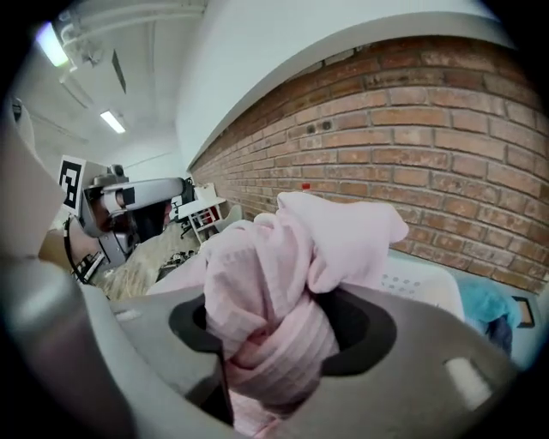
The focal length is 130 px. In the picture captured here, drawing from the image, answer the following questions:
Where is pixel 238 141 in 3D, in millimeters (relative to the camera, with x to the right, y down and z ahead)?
(-288, -564, 880)

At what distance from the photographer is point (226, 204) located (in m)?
1.686

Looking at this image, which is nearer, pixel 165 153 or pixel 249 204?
pixel 249 204

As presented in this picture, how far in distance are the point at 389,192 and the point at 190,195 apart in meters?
3.176

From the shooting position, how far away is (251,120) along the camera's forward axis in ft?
2.238

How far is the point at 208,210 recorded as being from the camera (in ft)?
5.503

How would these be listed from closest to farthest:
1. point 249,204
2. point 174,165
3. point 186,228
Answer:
point 249,204 < point 186,228 < point 174,165

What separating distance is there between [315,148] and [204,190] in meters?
1.756

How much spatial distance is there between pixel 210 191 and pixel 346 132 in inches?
74.31

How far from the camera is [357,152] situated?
0.371 metres

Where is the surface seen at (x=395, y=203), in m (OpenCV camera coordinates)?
(0.387, -0.042, 0.335)

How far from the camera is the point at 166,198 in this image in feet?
0.434

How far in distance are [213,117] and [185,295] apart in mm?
1107

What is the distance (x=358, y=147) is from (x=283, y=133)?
1.177 feet

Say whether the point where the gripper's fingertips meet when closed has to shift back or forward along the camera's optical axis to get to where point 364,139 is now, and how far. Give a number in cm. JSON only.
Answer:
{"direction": "forward", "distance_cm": 22.9}

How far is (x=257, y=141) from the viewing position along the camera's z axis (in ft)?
2.375

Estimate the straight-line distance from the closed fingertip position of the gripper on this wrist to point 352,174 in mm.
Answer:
464

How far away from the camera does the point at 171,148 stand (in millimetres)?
3068

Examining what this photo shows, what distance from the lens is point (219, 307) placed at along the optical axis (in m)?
0.063

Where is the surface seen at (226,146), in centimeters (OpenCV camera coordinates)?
(-45.6, -64.1, 105.3)

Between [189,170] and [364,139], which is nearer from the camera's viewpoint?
[364,139]

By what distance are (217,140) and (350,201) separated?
4.442 feet

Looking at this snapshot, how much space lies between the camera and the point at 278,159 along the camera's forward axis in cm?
66.5

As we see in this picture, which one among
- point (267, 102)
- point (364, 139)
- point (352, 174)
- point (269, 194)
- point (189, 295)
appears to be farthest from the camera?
point (269, 194)

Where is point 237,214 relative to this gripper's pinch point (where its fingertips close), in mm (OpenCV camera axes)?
(-326, -68, 946)

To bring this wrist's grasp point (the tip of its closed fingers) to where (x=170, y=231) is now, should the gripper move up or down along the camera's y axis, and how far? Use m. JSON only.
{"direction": "down", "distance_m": 0.355}

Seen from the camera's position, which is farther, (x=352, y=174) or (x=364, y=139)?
(x=352, y=174)
